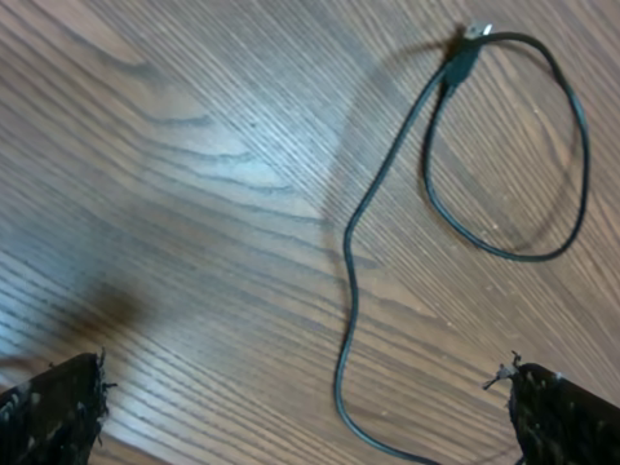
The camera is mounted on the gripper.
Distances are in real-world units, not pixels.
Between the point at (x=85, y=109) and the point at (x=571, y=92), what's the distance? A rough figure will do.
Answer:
13 in.
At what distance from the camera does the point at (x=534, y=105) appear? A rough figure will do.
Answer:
12 in.
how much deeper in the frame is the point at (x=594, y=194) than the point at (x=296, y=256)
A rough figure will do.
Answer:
3 in.
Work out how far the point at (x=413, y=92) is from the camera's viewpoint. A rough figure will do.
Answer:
11 in.
